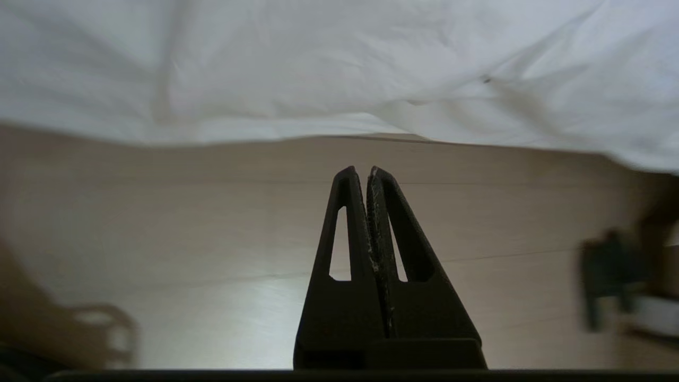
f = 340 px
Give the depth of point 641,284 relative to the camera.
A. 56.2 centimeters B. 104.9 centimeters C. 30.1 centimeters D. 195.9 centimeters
B
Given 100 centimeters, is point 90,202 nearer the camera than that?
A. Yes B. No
A
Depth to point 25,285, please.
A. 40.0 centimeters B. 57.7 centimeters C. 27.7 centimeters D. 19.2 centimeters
B
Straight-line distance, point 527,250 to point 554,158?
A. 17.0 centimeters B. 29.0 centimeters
B
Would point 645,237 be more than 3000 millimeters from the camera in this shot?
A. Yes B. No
B
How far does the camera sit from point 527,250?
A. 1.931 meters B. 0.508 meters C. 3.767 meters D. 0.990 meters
D
